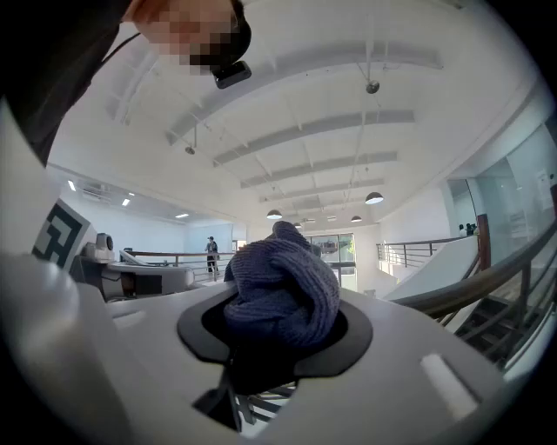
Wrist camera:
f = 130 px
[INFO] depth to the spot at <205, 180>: 2.86 m.
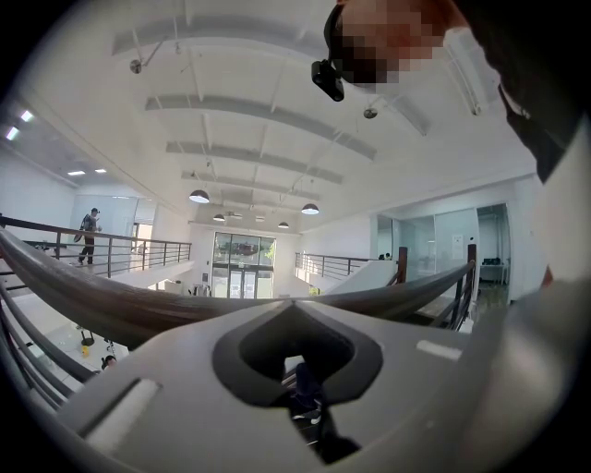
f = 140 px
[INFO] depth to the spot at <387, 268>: 1.92 m.
